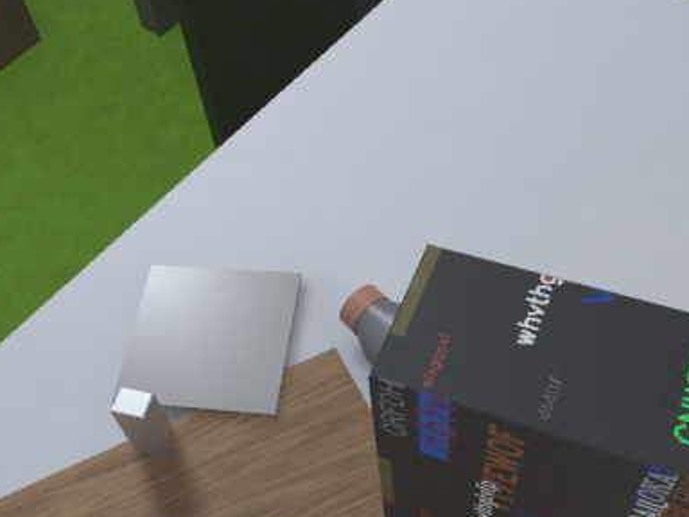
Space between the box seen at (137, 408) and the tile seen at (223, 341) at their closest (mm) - 14 mm
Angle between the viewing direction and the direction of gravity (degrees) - 37°
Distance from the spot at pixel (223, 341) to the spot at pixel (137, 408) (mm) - 92 mm
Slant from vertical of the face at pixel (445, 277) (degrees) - 90°
